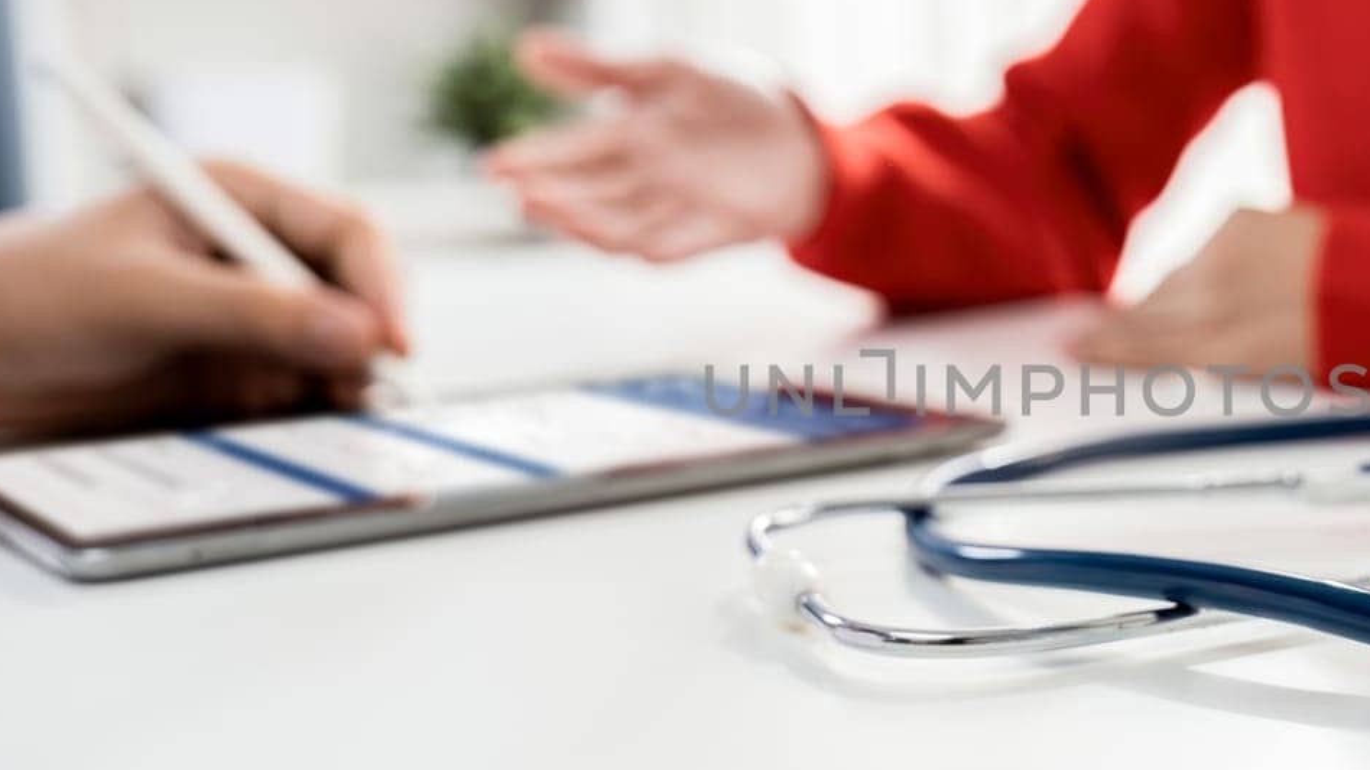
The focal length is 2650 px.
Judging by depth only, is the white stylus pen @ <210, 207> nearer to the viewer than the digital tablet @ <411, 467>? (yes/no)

no

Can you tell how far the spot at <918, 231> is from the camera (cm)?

99.3

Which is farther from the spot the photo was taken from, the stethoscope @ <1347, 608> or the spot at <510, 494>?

spot at <510, 494>

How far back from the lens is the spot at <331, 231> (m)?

0.774

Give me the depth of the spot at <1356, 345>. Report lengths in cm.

75.8

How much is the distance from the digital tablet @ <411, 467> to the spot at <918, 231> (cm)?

40.8

